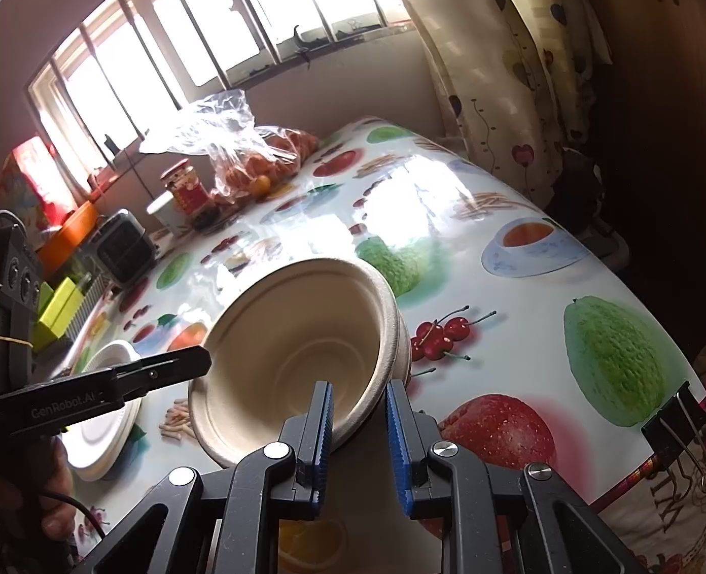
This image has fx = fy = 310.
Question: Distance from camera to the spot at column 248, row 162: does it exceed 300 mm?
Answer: yes

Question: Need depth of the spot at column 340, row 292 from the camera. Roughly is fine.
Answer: around 186 mm

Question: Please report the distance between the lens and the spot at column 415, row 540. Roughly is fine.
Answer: around 115 mm

